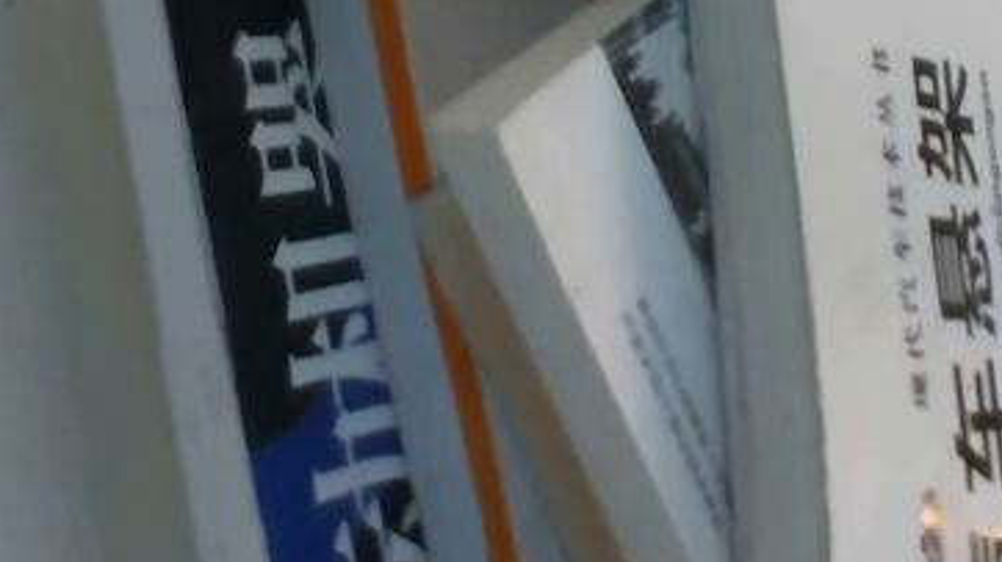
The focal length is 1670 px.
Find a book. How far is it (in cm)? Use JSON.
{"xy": [568, 242], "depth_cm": 25.1}
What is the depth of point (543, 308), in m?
0.252
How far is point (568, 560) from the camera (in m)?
0.286
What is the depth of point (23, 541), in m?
0.296
